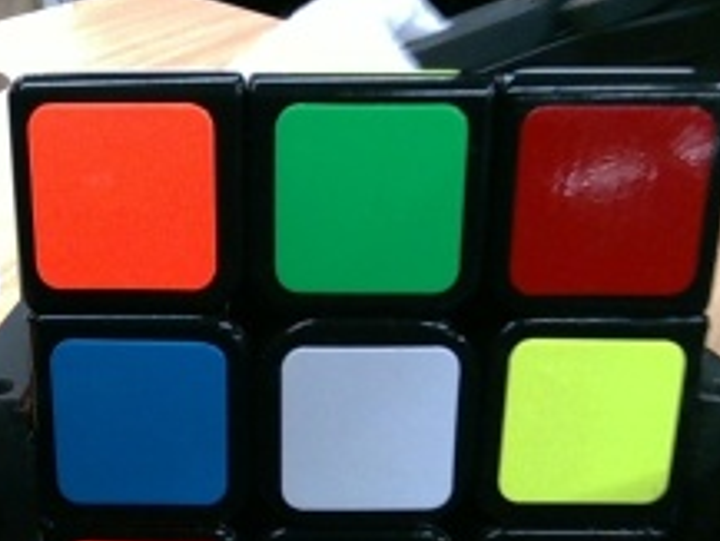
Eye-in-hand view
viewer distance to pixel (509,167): 6.7 centimeters.
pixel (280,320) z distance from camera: 6.8 centimeters.
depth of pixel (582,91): 6.6 centimeters.
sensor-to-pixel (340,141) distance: 6.5 centimeters.
